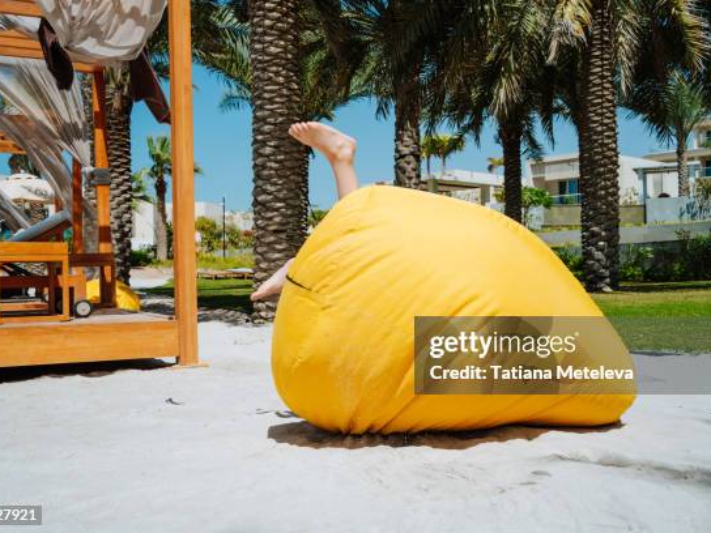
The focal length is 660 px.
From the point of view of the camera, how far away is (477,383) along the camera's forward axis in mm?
3186

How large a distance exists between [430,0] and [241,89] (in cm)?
1577

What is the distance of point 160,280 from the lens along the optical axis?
2678 centimetres

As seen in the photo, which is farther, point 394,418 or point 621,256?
point 621,256

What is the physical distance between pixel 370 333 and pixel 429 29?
416 inches

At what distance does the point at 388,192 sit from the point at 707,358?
4150 millimetres

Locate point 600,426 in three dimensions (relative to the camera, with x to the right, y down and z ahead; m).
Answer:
(1.34, 0.88, 3.61)

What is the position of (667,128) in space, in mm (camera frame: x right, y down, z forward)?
(9065, -4011, 19249)

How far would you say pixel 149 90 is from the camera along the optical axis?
742 centimetres

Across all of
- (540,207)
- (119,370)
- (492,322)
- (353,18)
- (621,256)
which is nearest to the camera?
(492,322)

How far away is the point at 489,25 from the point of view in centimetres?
1193

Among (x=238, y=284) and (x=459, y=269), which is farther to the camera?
(x=238, y=284)

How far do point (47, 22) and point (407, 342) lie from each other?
6156mm

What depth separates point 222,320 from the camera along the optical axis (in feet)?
35.2

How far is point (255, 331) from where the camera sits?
30.4 feet

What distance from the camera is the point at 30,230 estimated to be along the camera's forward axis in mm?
7647

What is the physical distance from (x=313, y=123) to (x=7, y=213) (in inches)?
304

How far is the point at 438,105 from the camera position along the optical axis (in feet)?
54.8

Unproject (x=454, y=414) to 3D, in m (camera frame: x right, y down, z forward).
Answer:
(0.49, 0.74, 3.27)

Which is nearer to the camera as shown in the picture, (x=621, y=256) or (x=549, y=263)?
(x=549, y=263)

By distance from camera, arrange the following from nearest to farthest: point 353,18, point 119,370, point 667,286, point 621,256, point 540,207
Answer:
1. point 119,370
2. point 353,18
3. point 667,286
4. point 621,256
5. point 540,207

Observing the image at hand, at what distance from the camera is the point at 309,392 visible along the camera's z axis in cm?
330

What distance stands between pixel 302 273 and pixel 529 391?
1.29m
